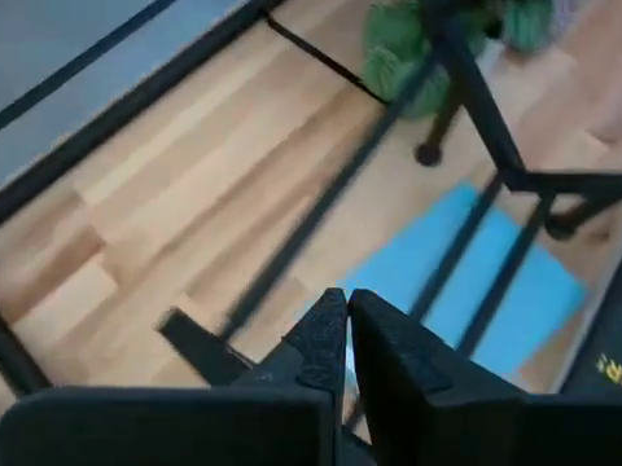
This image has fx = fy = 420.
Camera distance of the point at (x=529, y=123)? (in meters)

0.448

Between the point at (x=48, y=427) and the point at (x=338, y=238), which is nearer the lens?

point at (x=48, y=427)

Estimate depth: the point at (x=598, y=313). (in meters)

0.363

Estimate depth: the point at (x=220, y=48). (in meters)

0.482

